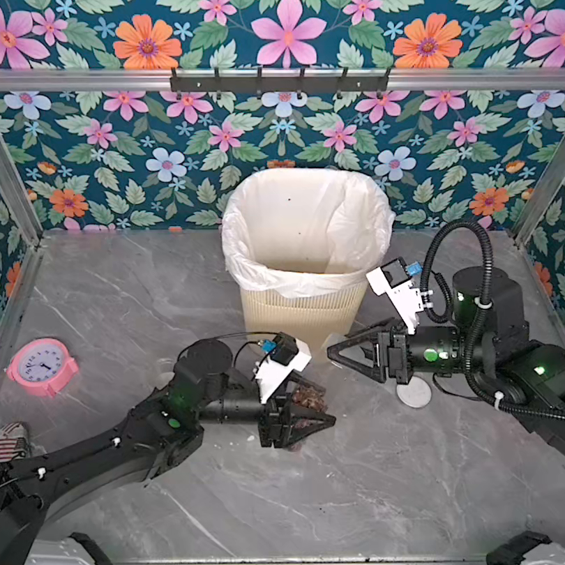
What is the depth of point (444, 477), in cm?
86.7
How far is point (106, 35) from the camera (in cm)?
89.7
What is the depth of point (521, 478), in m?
0.864
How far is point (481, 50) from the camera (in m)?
0.922
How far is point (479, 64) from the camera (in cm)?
94.0
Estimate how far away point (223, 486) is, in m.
0.863
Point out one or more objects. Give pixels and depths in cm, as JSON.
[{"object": "black hook rail", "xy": [215, 82], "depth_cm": 93.5}]
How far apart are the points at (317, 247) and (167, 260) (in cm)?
36.5
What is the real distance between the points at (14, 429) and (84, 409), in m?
0.121
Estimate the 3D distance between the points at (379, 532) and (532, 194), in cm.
82.4
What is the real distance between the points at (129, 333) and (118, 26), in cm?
57.3
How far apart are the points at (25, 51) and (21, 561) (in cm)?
83.6
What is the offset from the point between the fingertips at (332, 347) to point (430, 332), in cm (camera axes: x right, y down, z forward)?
10.7, -2.6, -6.1
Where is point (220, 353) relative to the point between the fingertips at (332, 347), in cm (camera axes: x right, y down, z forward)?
-14.5, 0.2, -4.1
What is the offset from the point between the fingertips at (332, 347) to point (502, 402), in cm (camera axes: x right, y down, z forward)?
15.3, 3.7, -14.4
